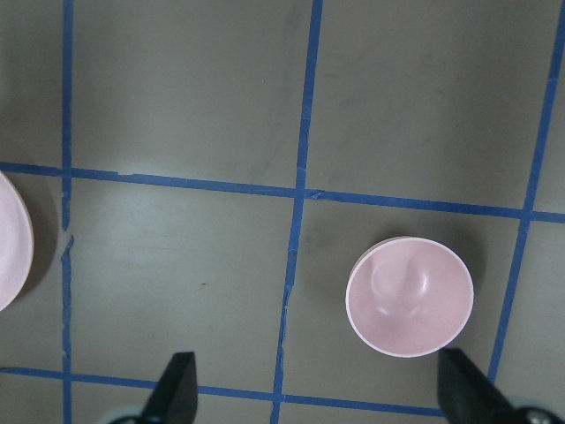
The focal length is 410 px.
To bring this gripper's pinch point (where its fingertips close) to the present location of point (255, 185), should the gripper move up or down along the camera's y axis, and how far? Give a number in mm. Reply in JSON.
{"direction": "up", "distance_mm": 86}

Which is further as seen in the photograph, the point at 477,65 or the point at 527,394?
the point at 527,394

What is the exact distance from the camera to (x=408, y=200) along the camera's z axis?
42.5 cm

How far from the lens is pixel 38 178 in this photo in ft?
1.409

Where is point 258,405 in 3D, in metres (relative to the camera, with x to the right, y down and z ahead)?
(-0.030, 0.224, 0.477)

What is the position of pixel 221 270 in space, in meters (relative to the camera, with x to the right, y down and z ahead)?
(-0.068, 0.062, 0.445)

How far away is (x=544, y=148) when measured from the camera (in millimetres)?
410

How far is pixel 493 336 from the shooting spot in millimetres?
453

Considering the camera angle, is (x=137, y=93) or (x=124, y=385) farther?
(x=124, y=385)

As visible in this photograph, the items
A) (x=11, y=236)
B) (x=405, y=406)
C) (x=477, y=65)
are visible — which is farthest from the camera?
(x=405, y=406)

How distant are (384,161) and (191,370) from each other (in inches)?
12.85

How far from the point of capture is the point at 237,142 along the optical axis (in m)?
0.417

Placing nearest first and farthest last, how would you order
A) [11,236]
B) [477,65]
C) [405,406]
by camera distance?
[477,65], [11,236], [405,406]

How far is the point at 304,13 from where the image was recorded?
1.281 ft

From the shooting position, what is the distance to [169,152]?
1.379 ft

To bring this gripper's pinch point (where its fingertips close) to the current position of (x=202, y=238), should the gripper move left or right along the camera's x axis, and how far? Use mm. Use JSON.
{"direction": "left", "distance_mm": 99}

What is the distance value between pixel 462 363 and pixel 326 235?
30.4 cm

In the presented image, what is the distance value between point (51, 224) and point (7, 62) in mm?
168

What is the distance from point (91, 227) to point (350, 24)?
336mm

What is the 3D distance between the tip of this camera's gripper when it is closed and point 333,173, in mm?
281

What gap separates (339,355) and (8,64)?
18.17 inches

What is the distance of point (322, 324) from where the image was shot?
455 mm

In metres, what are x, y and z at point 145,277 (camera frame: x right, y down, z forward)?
(-0.152, 0.071, 0.449)

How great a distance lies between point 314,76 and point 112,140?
21.4cm

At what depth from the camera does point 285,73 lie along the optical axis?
1.319 feet

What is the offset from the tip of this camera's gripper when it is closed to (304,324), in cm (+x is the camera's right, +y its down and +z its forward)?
(1.0, 6.6, 29.5)
